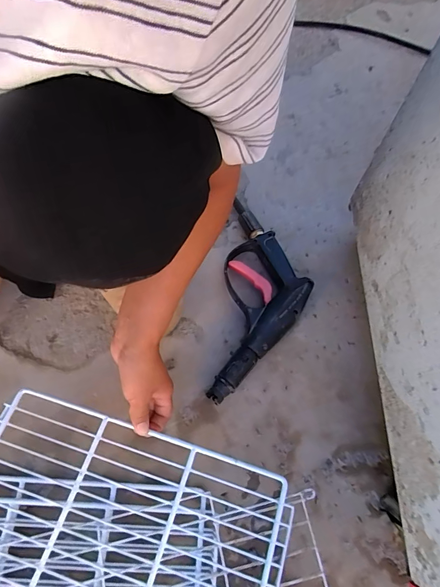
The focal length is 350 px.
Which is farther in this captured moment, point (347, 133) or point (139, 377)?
point (347, 133)

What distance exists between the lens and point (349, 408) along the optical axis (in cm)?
49.6

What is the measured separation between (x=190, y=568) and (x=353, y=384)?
1.061 feet

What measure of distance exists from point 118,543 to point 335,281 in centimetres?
48.7

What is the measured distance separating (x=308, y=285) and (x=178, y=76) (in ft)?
1.376

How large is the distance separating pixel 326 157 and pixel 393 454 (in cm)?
53.9

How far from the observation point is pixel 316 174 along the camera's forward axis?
669 mm

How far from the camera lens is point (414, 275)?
37.1 centimetres

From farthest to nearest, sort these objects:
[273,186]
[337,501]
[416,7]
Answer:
1. [416,7]
2. [273,186]
3. [337,501]

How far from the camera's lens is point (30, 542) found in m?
0.400

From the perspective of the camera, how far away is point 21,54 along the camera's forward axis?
0.140 m

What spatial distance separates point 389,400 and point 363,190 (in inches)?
11.75

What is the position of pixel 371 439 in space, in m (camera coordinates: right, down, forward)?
(0.214, 0.206, 0.476)

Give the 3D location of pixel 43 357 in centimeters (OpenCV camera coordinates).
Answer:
(-26.3, 9.7, 51.4)

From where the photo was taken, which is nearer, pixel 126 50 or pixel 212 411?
pixel 126 50

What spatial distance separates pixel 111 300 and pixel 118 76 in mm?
392

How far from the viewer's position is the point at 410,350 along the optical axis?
1.242 ft

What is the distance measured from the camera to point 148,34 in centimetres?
14.2

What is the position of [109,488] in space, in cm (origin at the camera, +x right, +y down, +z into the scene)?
(-14.2, 25.1, 43.2)

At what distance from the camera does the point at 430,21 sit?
851 mm

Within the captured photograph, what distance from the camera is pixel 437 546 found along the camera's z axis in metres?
0.315

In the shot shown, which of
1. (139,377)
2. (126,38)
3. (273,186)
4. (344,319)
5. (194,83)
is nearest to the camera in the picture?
(126,38)

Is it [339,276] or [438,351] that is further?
[339,276]
